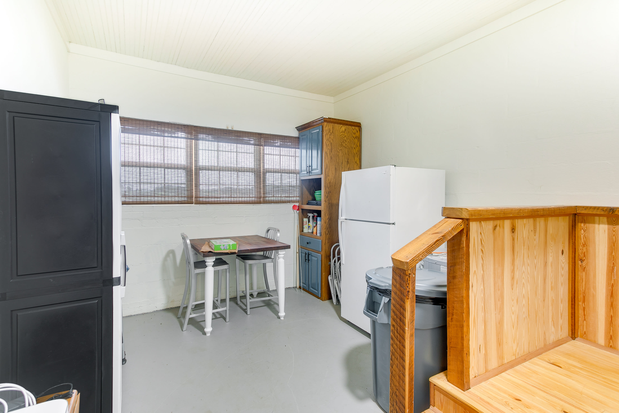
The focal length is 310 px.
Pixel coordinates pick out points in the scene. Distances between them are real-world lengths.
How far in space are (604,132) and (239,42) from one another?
3.06 meters

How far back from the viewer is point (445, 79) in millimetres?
3018

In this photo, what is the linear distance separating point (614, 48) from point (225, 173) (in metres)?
3.66

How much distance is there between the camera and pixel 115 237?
1.56m

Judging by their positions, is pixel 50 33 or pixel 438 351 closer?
pixel 438 351

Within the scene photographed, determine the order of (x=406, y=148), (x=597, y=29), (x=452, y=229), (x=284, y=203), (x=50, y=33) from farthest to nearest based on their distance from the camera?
1. (x=284, y=203)
2. (x=406, y=148)
3. (x=50, y=33)
4. (x=597, y=29)
5. (x=452, y=229)

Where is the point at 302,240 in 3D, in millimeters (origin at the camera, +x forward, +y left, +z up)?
(4332, 102, -488)

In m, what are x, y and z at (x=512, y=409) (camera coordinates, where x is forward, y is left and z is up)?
(1.01, -0.67, -0.67)

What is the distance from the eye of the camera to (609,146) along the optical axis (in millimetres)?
2000

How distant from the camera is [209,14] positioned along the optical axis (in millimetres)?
2549

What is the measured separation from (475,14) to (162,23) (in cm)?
268

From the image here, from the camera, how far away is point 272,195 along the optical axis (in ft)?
13.9

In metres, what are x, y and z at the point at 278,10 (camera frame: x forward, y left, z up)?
(2.49, 0.26, 1.60)

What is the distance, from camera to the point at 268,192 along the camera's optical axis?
421cm

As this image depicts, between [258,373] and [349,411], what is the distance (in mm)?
764

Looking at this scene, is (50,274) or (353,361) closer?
(50,274)

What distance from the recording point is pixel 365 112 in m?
4.07

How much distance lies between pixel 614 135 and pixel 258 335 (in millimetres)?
3171

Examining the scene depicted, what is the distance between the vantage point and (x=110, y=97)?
3303 millimetres

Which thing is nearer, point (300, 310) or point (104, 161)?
point (104, 161)

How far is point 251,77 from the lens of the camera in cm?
394

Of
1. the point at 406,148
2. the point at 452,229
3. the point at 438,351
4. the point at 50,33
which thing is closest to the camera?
the point at 452,229

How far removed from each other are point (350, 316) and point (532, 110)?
2.45 meters
